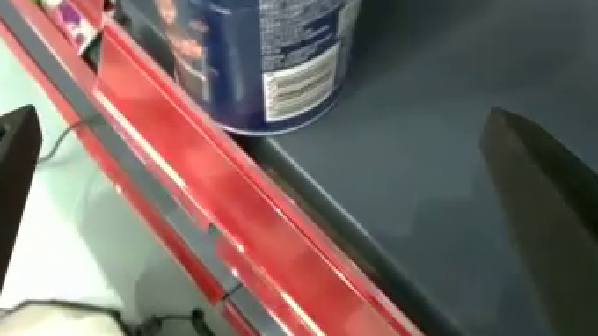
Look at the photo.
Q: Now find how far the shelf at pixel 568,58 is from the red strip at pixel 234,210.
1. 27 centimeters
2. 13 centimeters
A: 2
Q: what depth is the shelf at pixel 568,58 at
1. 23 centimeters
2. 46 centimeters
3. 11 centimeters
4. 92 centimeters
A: 1
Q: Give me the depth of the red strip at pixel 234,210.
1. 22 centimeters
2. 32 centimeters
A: 1
